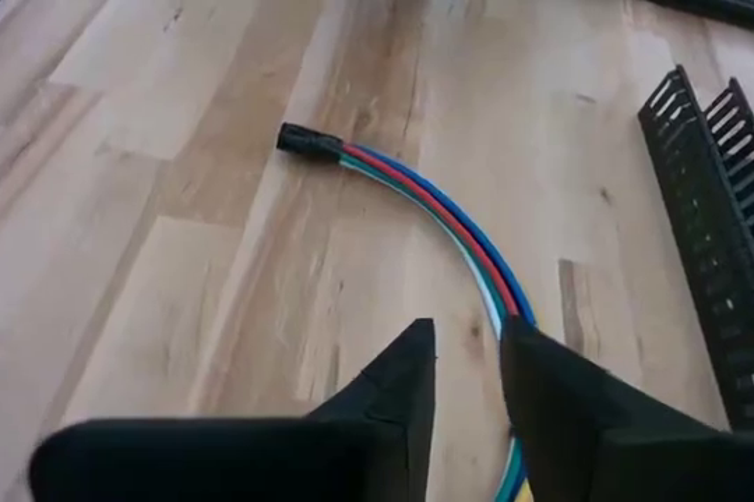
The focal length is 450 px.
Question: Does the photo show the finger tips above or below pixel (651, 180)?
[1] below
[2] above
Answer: [1]

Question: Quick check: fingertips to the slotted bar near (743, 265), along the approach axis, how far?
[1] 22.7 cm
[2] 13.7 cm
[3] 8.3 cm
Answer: [2]

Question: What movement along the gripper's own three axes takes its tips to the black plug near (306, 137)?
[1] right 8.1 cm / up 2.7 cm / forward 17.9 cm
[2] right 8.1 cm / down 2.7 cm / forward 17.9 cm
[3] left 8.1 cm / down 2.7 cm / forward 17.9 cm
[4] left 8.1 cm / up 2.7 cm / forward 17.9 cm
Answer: [4]

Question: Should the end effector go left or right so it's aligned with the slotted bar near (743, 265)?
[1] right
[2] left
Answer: [1]

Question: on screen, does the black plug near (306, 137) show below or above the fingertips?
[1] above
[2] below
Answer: [1]

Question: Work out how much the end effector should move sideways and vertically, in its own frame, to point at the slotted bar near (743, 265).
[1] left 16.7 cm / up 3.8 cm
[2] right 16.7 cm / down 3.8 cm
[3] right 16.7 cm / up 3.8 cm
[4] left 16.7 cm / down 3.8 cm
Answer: [2]

